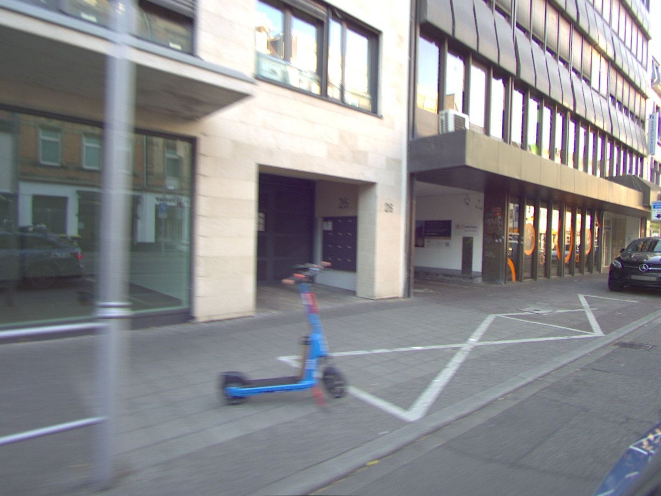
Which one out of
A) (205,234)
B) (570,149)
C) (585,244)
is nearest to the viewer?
(205,234)

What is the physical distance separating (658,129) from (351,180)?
25483mm

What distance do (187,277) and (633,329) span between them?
7.85m

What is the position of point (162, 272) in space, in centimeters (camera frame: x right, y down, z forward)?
(-351, 49, 844)

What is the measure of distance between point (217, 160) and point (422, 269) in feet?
35.3

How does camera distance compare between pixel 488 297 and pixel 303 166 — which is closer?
pixel 303 166

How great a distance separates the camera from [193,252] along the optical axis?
21.2ft

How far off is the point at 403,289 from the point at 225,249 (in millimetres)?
4911

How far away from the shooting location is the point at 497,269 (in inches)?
542

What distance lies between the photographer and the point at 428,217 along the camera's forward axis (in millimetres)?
15765

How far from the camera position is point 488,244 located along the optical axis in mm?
13986

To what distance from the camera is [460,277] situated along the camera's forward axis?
569 inches

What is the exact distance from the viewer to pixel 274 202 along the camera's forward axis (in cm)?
1072

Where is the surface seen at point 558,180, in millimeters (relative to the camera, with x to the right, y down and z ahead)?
(6669, -1901, 12298)

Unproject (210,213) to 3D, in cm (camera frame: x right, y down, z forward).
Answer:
(-195, -53, 653)

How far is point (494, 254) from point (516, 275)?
49.6 inches

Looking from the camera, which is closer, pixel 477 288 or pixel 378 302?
pixel 378 302

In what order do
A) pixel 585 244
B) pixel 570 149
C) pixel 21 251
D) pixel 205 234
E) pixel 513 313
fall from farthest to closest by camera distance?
pixel 585 244 → pixel 570 149 → pixel 21 251 → pixel 513 313 → pixel 205 234

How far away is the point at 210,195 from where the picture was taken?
6525mm

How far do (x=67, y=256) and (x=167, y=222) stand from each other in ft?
16.6

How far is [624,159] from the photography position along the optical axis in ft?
73.0

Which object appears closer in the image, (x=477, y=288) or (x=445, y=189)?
(x=477, y=288)

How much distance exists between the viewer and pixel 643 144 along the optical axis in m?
23.8
